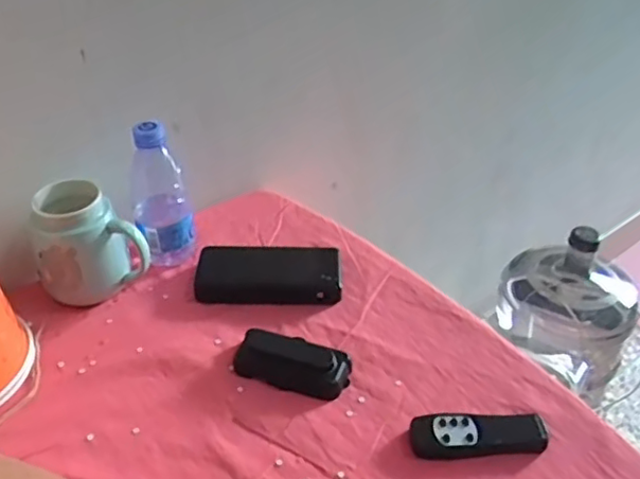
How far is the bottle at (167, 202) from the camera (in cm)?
70.8
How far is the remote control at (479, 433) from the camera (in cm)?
55.6
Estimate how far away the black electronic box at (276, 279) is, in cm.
70.8
